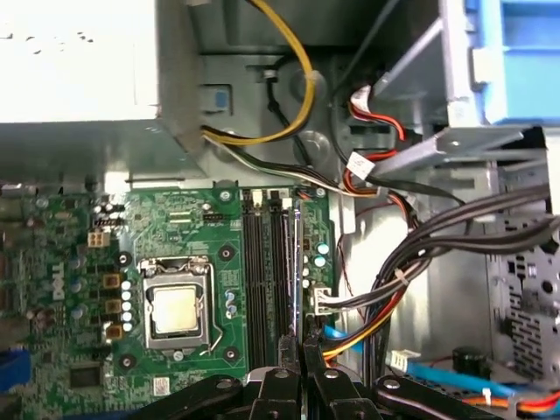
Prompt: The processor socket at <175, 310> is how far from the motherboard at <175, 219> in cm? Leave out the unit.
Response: 6.6

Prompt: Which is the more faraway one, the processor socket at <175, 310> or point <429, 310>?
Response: point <429, 310>

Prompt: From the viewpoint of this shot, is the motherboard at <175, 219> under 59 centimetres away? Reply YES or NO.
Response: YES

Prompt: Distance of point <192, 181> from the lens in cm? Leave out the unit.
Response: 26.7

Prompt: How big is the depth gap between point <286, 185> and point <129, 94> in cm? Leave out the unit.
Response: 15.1

